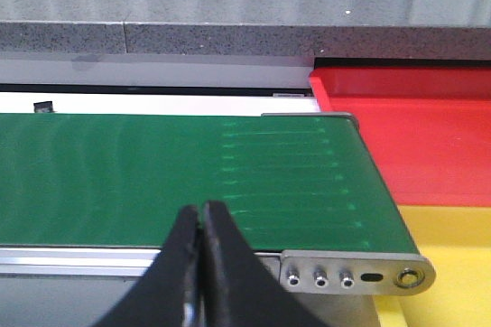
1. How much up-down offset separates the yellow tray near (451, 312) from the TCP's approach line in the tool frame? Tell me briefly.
Just 0.144 meters down.
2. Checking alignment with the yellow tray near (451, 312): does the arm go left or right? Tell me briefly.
Right.
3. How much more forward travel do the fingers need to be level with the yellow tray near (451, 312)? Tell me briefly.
The yellow tray near (451, 312): 0.125 meters.
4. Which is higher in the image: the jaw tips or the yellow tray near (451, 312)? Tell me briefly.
In the image, the jaw tips appear higher than the yellow tray near (451, 312).
